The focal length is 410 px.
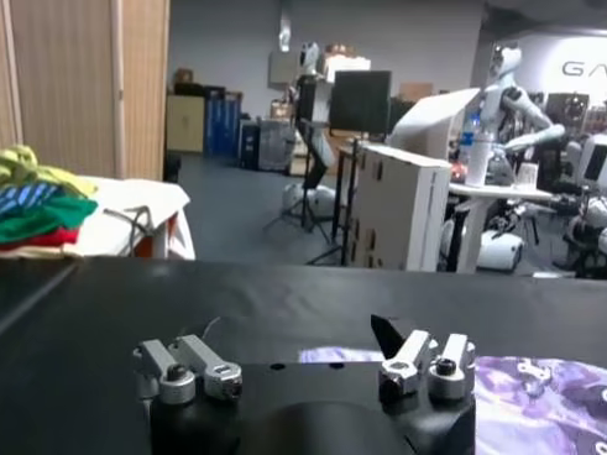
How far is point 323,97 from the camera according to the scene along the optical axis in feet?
10.119

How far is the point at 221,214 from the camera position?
377.9 cm

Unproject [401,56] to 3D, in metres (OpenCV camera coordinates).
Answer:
(1.570, -2.765, 6.641)

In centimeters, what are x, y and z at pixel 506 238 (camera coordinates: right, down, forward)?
(141.6, 7.4, 290.9)

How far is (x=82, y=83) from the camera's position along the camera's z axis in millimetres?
1840

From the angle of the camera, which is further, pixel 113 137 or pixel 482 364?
pixel 113 137

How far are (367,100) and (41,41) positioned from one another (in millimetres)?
1590

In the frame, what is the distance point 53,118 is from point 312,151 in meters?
2.065

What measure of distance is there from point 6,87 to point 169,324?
6.498 feet

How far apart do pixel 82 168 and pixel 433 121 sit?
6.618 feet

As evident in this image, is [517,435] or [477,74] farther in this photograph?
[477,74]

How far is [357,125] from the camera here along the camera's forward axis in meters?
2.201

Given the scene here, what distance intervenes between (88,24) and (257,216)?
7.362 ft

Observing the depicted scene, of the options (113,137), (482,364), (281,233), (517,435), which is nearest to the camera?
(517,435)

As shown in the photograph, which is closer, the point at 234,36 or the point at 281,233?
the point at 281,233

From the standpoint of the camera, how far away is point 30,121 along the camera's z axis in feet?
6.168

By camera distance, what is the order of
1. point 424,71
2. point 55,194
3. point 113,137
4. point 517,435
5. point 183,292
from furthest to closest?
1. point 424,71
2. point 113,137
3. point 55,194
4. point 183,292
5. point 517,435

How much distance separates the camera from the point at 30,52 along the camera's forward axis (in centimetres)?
179.3

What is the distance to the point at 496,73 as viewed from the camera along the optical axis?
284.0cm

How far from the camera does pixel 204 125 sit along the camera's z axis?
7237mm

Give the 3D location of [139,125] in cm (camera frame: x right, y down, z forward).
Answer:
(-88.5, -54.7, 213.3)

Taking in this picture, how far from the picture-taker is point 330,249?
10.012 feet

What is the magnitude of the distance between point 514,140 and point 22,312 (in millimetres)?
2884
